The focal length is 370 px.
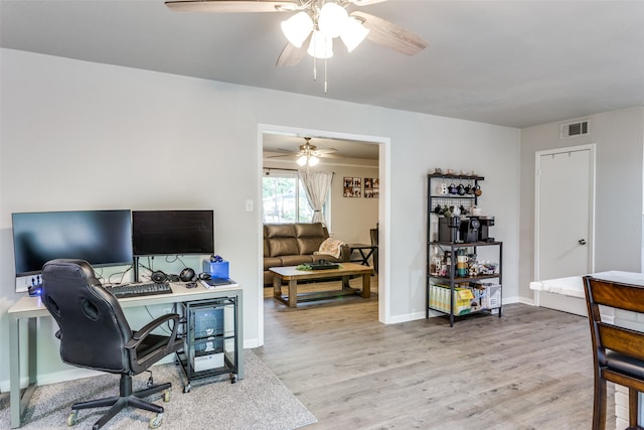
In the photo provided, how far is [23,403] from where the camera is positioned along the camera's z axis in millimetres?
2398

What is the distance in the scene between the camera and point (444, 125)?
4598 millimetres

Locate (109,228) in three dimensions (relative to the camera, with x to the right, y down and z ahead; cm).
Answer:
(-155, 10, 272)

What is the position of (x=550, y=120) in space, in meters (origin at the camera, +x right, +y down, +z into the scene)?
(2.89, -1.19, 4.70)

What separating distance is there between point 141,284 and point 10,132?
1.41 m

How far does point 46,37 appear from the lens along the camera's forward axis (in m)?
2.45

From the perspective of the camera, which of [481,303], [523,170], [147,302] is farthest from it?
[523,170]

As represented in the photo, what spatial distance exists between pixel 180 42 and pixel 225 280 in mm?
1724

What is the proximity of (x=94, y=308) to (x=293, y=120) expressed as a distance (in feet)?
7.80

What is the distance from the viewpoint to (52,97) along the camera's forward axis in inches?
108

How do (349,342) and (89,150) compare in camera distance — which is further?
(349,342)

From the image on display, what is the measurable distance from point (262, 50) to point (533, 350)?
3.47 m

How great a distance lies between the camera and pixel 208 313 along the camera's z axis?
2.87 m

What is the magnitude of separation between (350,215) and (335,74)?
5.18m

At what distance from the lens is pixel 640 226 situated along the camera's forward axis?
13.1 feet

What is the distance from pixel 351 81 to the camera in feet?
10.7

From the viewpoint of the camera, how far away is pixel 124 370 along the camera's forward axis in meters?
2.06

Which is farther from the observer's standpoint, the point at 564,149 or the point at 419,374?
the point at 564,149

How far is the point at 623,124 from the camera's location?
4156 millimetres

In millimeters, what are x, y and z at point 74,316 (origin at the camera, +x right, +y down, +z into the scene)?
(-1341, 552, 2023)

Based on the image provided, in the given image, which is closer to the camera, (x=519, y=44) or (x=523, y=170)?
(x=519, y=44)

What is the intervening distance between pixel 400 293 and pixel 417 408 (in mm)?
1953

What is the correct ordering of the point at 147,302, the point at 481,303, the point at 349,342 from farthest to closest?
the point at 481,303 → the point at 349,342 → the point at 147,302
